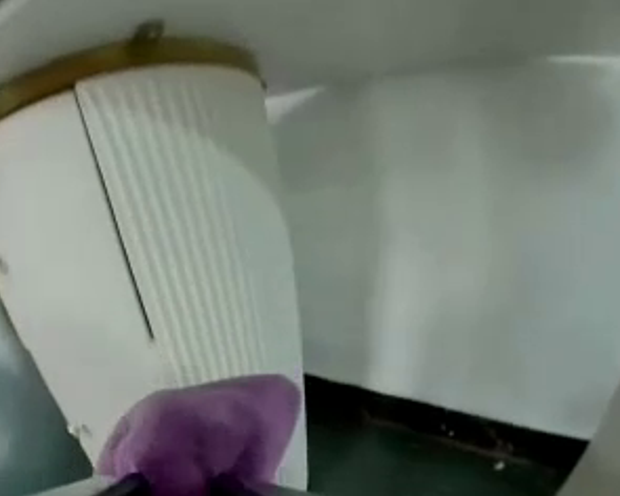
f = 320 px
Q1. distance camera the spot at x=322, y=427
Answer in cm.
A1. approx. 70.5 cm

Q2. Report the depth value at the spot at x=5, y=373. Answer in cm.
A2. approx. 97.9 cm

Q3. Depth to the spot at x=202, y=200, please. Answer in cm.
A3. approx. 26.4 cm

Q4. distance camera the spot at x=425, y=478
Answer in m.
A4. approx. 0.579 m

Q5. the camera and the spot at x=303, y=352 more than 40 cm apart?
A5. yes

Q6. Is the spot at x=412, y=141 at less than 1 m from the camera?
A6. yes

